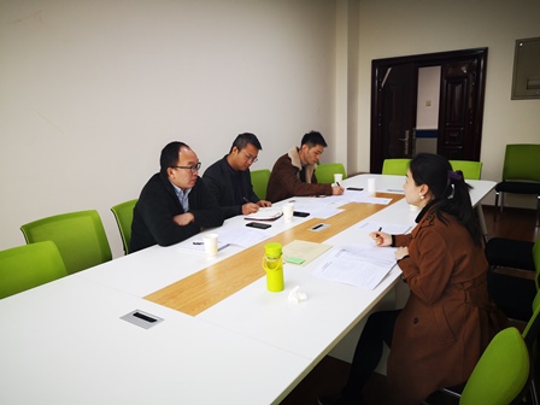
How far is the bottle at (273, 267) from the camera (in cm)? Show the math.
Opposite edges: (272, 242), (274, 292)
Actual span across the view ≈ 19.6 cm
Apparent span = √((274 − 272)² + (292 − 242)²) = 50 px
Focal length ≈ 420 px
Distance from the camera = focal length × actual span / apparent span = 420 × 19.6 / 50 = 164.6 cm
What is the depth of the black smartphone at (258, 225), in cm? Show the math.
Opposite edges: (246, 223), (270, 227)
Actual span across the view ≈ 15.3 cm
Apparent span = √((270 − 246)² + (227 − 223)²) = 24 px
Distance from the camera = focal length × actual span / apparent span = 420 × 15.3 / 24 = 267.8 cm
